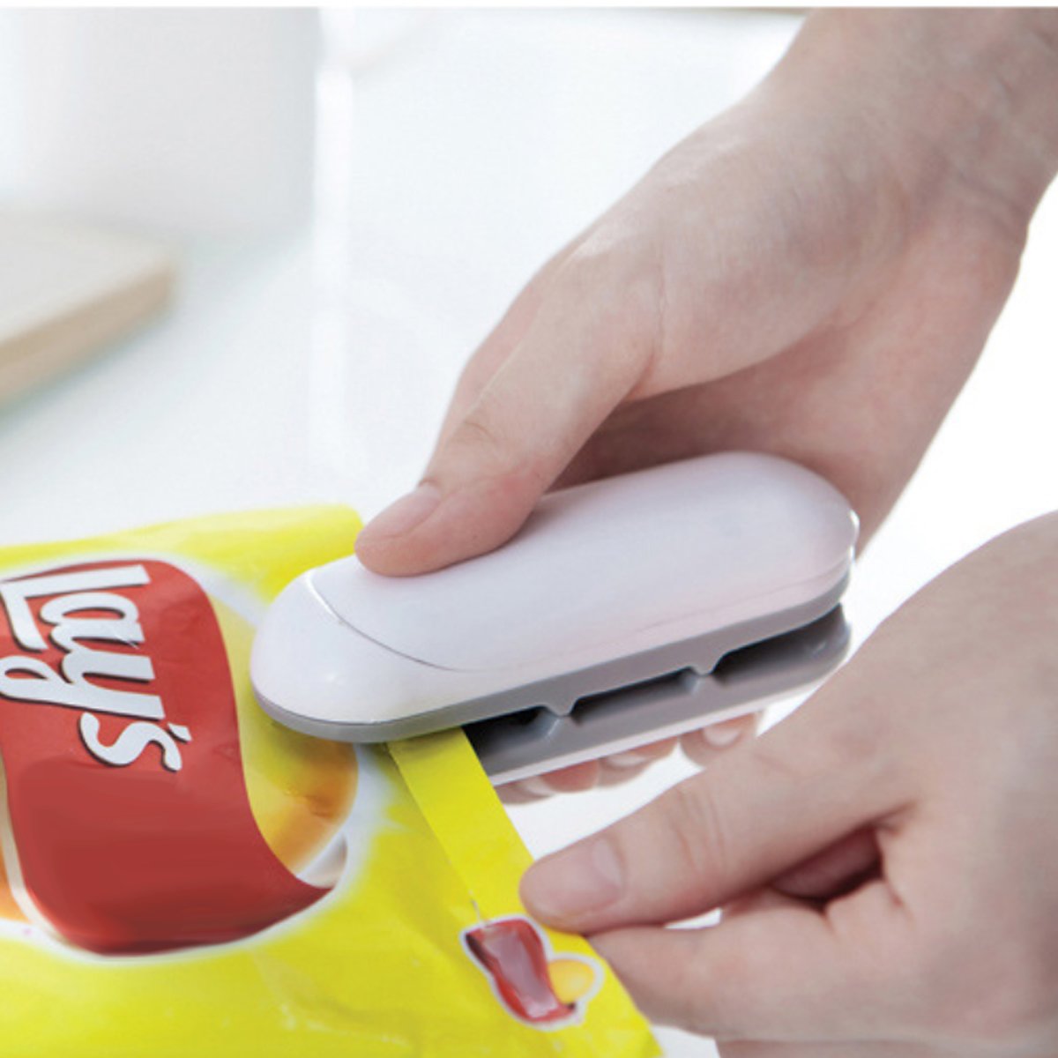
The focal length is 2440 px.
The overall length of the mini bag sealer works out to 100 mm.
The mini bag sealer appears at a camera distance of 392 mm.
